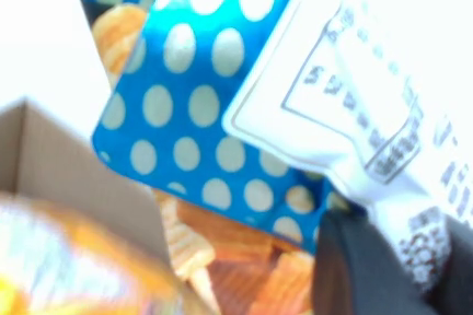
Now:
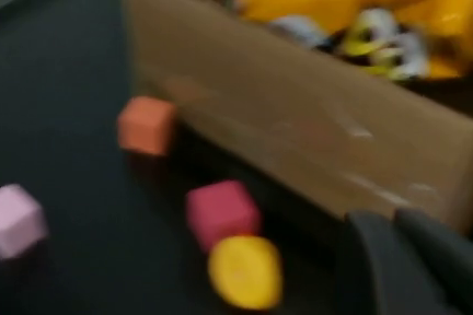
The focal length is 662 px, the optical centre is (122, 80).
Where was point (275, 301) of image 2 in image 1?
out of view
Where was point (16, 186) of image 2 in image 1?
out of view
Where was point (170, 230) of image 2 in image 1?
out of view
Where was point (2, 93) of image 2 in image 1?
out of view
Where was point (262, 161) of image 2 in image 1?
out of view
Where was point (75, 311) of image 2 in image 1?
out of view
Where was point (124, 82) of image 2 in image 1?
out of view
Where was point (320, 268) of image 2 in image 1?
out of view
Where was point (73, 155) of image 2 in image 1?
out of view
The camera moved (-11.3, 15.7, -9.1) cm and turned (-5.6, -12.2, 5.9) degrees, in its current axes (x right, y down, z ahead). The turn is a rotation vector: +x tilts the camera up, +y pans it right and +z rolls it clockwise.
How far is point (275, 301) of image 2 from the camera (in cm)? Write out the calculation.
In image 1: out of view, so can't triangulate
Depth by eye ≈ 45.5 cm
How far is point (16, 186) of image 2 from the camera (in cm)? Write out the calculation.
In image 1: out of view, so can't triangulate
Depth by eye ≈ 52.7 cm
